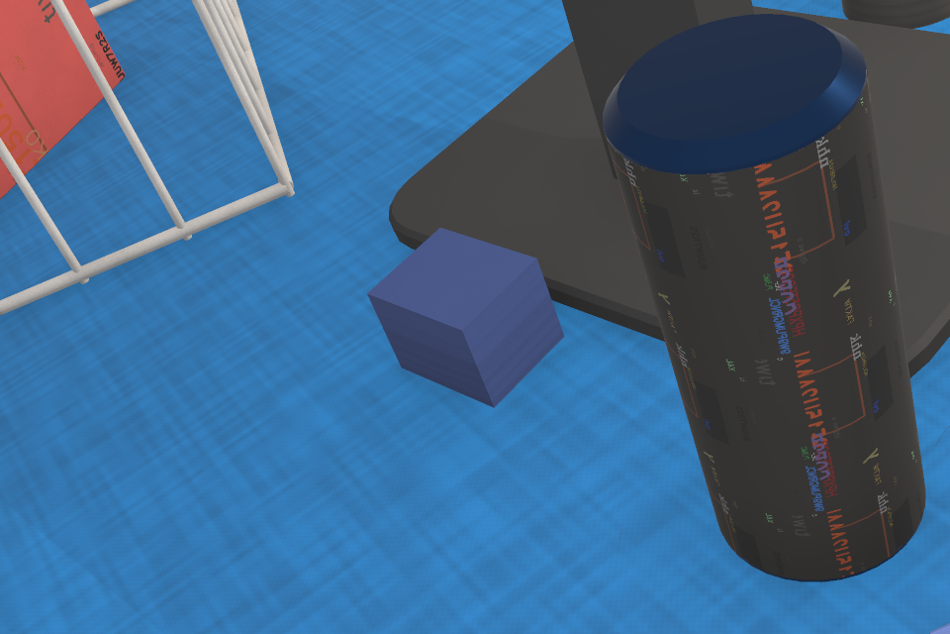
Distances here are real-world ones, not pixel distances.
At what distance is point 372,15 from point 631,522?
372 mm

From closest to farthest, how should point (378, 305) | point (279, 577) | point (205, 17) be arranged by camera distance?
point (279, 577), point (378, 305), point (205, 17)

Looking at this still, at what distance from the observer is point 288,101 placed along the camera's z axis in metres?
0.615

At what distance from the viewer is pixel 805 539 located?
1.035 ft

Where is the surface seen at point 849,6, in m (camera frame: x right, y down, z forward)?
(0.145, -0.120, 0.515)

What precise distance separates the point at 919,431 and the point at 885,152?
0.383ft

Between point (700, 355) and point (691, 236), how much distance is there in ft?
0.115

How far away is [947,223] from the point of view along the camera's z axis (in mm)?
400

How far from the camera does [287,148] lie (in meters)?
0.582

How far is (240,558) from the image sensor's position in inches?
15.69

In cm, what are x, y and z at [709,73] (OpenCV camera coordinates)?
(4.7, -4.9, 26.7)

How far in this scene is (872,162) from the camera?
0.264 metres

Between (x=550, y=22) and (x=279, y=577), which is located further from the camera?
(x=550, y=22)

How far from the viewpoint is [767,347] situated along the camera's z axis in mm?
277

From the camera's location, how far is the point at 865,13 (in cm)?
50.8

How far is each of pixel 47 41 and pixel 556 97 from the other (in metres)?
0.274

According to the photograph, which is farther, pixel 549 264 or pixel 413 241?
pixel 413 241
